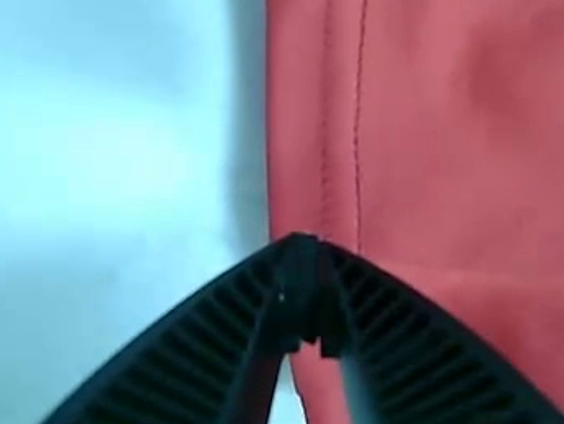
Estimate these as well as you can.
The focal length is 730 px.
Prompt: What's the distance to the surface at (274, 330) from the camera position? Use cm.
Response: Somewhere near 11.6 cm.

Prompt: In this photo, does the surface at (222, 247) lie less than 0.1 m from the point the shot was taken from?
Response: No

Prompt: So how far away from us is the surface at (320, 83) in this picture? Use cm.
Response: Its depth is about 13.2 cm.

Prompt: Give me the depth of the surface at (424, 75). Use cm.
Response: Roughly 13.0 cm from the viewpoint.

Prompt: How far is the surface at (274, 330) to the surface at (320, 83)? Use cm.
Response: ~4.5 cm

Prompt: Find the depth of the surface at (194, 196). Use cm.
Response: It's 15.5 cm away.

